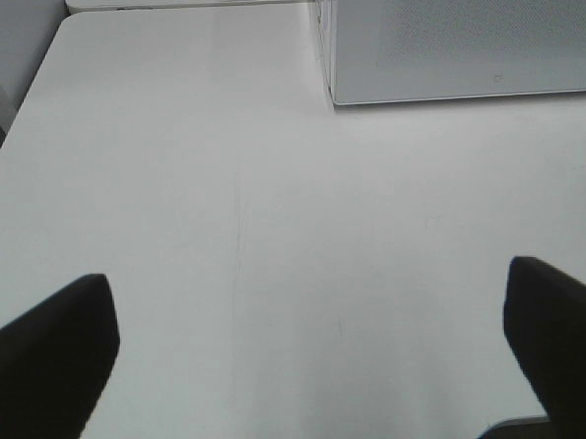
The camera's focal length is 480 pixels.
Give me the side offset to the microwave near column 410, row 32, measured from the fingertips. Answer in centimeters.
Right by 9.9 cm.
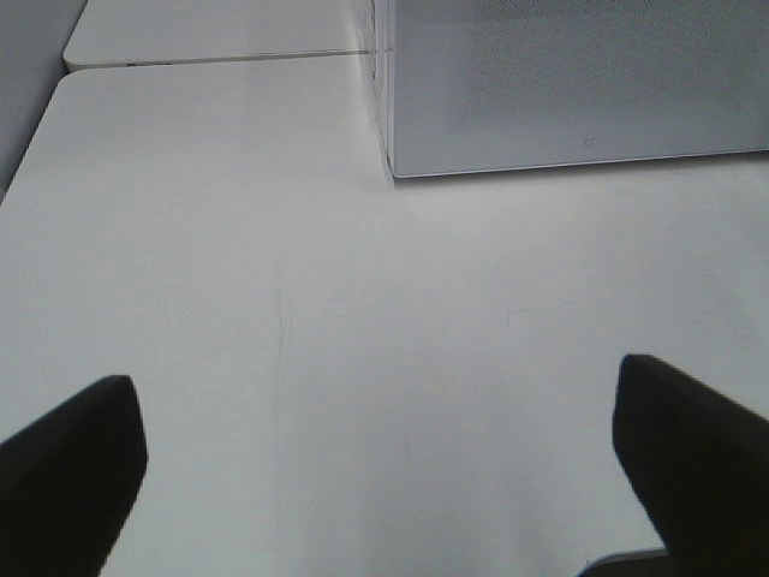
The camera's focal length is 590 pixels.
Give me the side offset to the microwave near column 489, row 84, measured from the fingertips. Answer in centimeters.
Right by 9.1 cm.
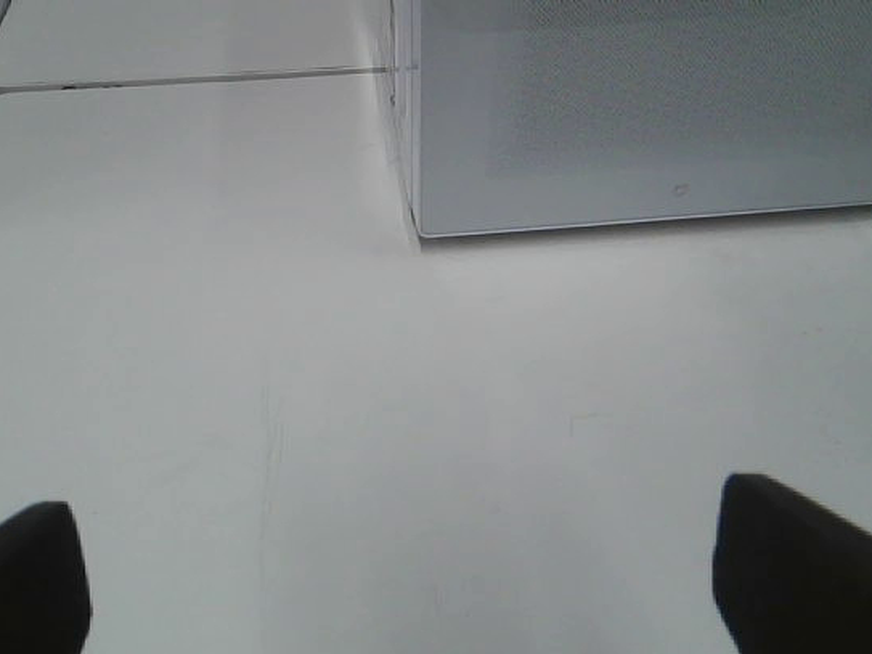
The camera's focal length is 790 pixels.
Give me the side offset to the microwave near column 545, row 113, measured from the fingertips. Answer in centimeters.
Right by 8.9 cm.
